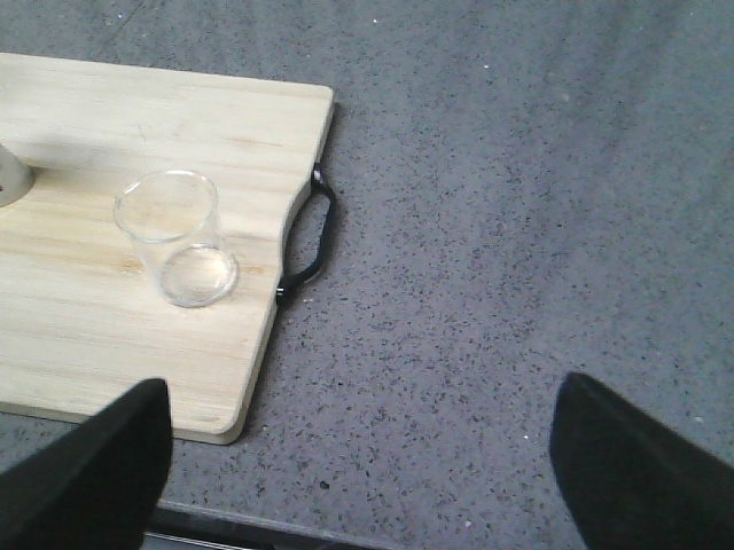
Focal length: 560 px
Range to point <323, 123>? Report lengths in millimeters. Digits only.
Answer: 402
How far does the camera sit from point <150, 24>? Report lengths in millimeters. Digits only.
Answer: 508
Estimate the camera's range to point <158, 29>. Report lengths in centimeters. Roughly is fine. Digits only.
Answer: 50
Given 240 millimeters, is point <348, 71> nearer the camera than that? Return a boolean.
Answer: false
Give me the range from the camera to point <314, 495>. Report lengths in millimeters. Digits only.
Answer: 260
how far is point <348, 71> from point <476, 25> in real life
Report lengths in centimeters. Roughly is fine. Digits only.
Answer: 14
